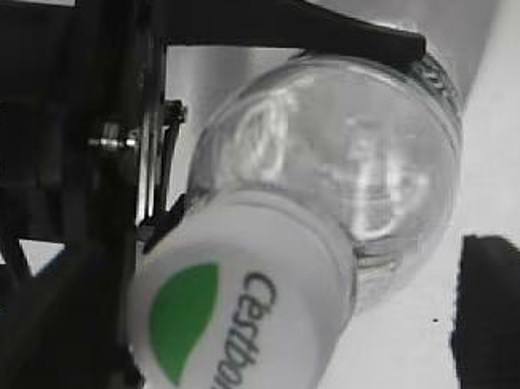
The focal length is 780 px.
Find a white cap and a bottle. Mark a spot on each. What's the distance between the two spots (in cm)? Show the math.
White cap: at (240, 300), depth ~ 9.9 cm
Bottle: at (325, 167), depth ~ 14.8 cm
Offset across the image ~ 2.0 cm
Depth offset = 14.8 - 9.9 = 4.9 cm
Straight-line distance = sqrt(offset across the image**2 + depth offset**2) = sqrt(2.0**2 + 4.9**2) = 5.3 cm
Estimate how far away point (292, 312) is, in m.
0.099
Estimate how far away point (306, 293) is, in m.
0.099
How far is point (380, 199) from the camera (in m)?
0.150
